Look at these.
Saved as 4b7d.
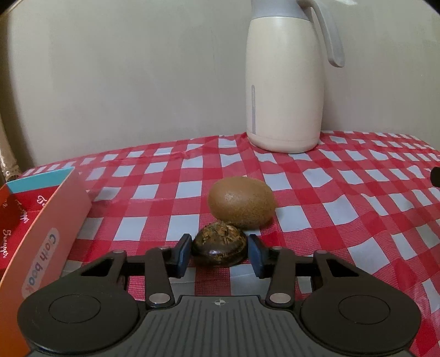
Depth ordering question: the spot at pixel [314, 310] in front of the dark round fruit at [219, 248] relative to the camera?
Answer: Yes
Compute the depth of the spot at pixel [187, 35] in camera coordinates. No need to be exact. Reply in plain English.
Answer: Looking through the camera, the spot at pixel [187, 35] is about 30 cm away.
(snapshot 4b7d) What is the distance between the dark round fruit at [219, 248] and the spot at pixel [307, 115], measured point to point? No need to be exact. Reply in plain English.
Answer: A straight line from the dark round fruit at [219, 248] to the spot at pixel [307, 115] would be 24 cm long.
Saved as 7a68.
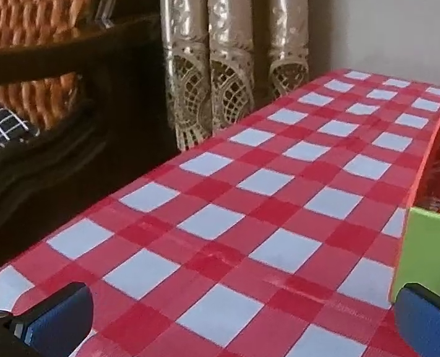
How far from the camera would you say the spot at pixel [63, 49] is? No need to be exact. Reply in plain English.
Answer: The camera is separated from the spot at pixel [63, 49] by 58 cm.
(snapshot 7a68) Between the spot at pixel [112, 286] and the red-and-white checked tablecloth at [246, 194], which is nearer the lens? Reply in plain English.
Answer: Depth-wise, of the red-and-white checked tablecloth at [246, 194] and the spot at pixel [112, 286], the nearer is the spot at pixel [112, 286].
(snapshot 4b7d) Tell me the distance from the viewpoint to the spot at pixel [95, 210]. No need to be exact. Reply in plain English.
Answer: Looking through the camera, the spot at pixel [95, 210] is about 22 cm away.
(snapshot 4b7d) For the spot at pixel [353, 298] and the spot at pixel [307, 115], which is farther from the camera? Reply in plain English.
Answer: Of the spot at pixel [353, 298] and the spot at pixel [307, 115], the more remote from the camera is the spot at pixel [307, 115].
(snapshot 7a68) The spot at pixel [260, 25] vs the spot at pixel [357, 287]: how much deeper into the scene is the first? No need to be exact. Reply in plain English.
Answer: Seen from the camera, the spot at pixel [260, 25] lies further off than the spot at pixel [357, 287] by about 39 cm.
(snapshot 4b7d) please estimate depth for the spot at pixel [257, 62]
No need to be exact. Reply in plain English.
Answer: The spot at pixel [257, 62] has a depth from the camera of 25 cm.
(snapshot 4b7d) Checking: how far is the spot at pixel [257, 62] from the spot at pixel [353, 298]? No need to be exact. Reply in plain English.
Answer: As the crow flies, the spot at pixel [257, 62] to the spot at pixel [353, 298] is 29 cm.
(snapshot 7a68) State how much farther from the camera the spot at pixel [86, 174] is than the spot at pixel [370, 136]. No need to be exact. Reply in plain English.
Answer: The additional distance from the camera to the spot at pixel [86, 174], beyond the spot at pixel [370, 136], is 29 cm.
